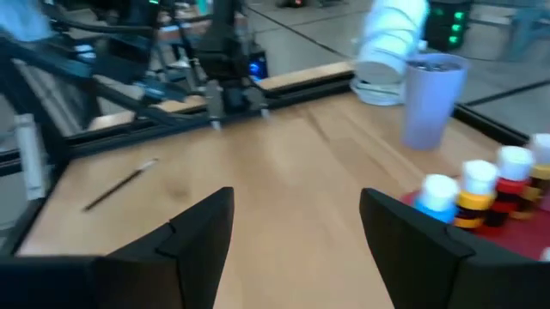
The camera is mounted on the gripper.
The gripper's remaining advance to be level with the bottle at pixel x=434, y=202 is 115 millimetres.
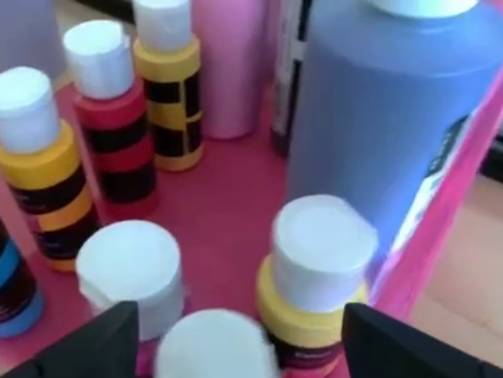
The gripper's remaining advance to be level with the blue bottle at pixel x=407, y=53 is 18 millimetres.
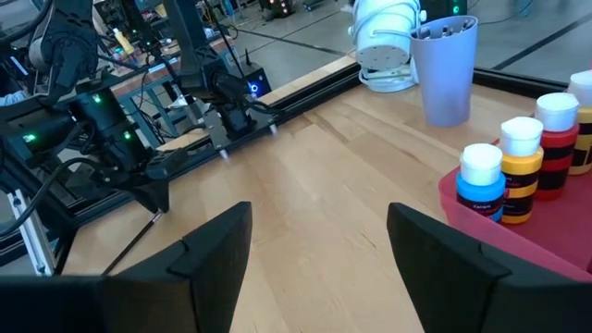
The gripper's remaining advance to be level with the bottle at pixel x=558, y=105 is 145 millimetres.
